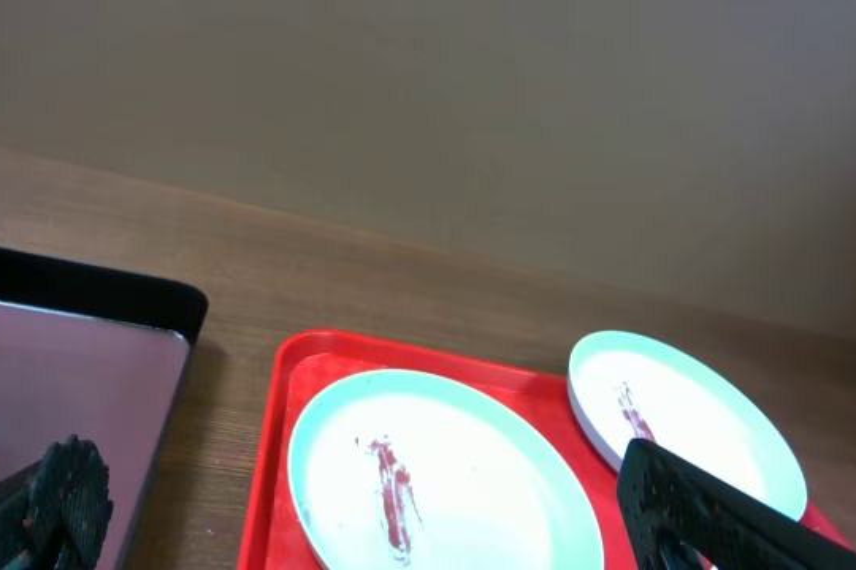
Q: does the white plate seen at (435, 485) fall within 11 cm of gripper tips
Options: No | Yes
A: No
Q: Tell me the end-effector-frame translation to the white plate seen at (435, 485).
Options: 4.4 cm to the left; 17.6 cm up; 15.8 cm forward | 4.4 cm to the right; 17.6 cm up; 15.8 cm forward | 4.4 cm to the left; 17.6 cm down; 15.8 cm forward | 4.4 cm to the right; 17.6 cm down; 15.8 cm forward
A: 4.4 cm to the right; 17.6 cm down; 15.8 cm forward
